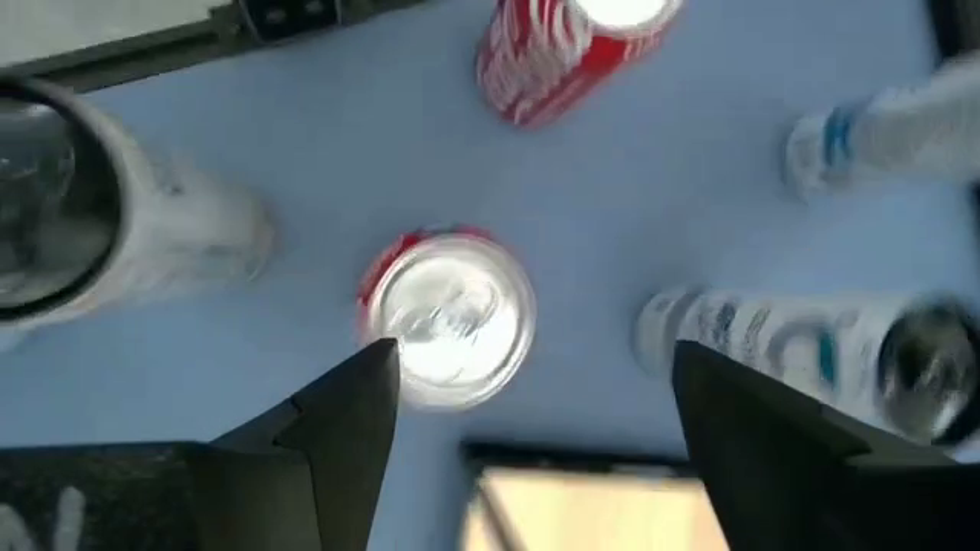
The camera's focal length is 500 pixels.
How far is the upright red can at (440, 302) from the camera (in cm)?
16.0
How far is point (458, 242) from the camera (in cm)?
15.6
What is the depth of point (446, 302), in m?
0.153
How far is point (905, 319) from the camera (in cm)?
16.9
